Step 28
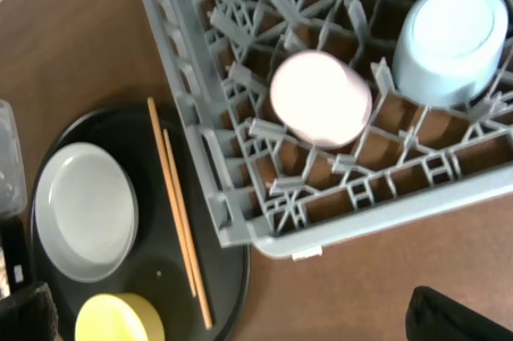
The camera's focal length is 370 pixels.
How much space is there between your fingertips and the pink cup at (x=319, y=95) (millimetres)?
210 mm

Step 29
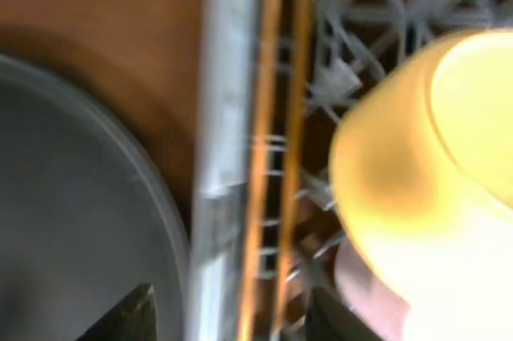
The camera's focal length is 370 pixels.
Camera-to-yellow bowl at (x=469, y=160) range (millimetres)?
108 mm

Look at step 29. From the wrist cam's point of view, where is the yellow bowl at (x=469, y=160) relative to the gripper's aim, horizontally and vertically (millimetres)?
71 mm to the right and 29 mm up

